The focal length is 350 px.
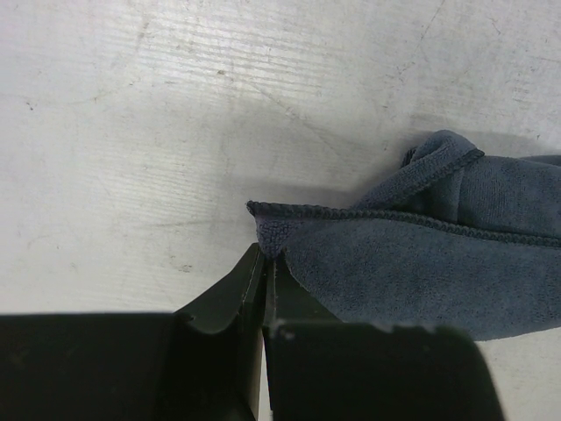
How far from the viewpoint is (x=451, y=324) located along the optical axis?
0.191m

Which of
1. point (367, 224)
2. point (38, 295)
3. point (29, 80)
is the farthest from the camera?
point (38, 295)

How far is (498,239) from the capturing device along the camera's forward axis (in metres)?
0.183

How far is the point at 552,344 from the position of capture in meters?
0.291

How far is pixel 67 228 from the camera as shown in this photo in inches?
8.92

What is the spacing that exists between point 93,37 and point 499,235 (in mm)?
249

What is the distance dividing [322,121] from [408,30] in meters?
0.073

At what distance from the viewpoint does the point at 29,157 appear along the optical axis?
0.211 m

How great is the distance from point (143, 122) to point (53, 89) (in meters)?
0.053

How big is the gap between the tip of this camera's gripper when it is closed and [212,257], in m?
0.101

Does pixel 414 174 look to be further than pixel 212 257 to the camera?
No

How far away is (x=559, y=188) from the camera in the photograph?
187 millimetres

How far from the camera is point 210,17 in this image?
19.4 cm

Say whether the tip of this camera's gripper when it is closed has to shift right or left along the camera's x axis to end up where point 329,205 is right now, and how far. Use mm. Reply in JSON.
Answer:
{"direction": "right", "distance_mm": 39}

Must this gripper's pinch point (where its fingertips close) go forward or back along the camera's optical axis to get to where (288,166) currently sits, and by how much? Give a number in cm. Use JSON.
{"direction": "forward", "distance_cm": 7.5}

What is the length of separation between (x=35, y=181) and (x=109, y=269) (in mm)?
73

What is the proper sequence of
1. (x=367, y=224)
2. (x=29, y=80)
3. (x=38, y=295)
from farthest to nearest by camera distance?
(x=38, y=295)
(x=29, y=80)
(x=367, y=224)

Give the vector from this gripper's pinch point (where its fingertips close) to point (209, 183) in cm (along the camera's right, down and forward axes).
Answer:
(-4.0, -3.7, 7.5)

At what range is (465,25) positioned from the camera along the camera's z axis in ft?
0.674

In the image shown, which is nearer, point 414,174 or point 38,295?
point 414,174

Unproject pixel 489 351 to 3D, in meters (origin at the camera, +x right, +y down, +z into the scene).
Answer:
(0.178, 0.115, 0.288)

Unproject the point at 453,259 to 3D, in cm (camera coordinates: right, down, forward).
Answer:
(9.2, 2.3, 18.0)

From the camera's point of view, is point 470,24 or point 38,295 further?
point 38,295

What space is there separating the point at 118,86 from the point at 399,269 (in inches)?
7.46

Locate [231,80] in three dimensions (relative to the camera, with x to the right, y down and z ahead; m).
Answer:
(-0.028, -0.080, 0.205)

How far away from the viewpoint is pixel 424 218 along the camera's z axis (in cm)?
17.4

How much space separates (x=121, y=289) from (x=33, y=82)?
0.463ft
